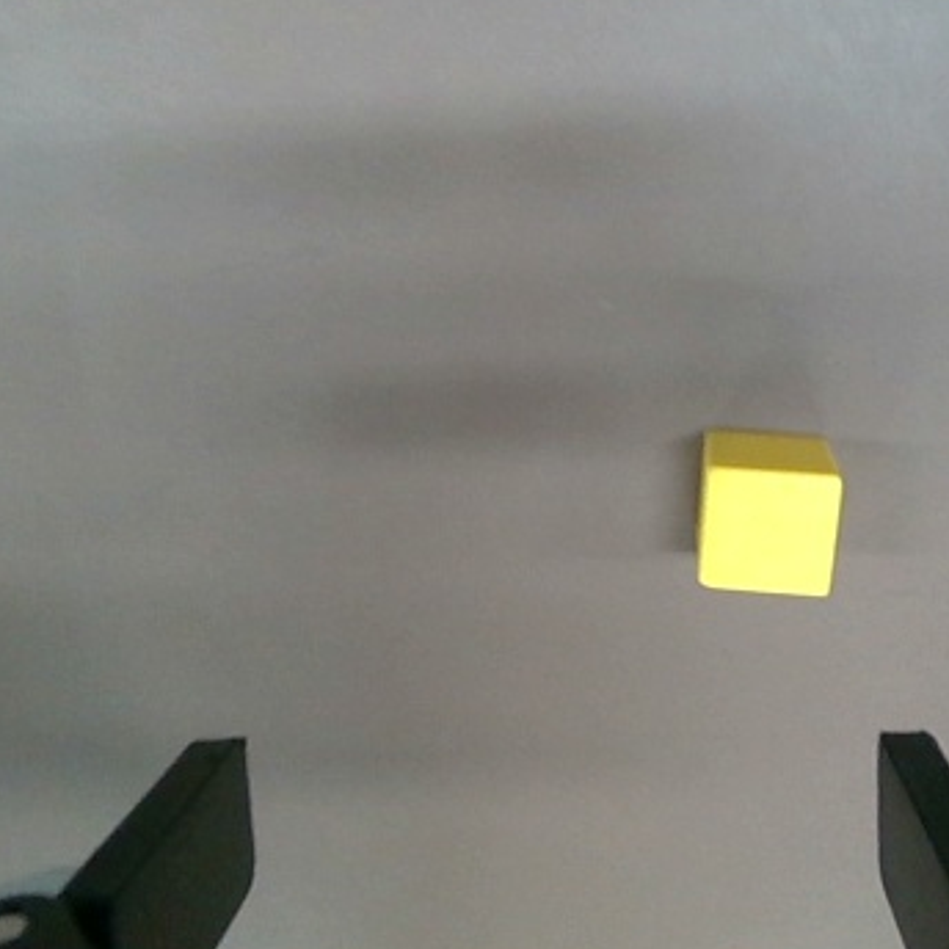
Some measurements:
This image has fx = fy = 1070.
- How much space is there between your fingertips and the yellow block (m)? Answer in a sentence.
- Distance from the claw tips to the yellow block is estimated at 0.246m.
